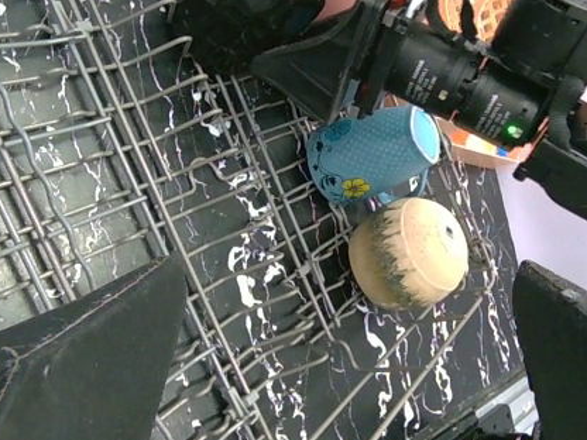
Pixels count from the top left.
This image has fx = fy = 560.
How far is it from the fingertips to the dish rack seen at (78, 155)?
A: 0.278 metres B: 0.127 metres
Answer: A
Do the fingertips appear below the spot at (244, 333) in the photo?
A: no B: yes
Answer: A
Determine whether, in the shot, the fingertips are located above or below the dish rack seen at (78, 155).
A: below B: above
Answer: A
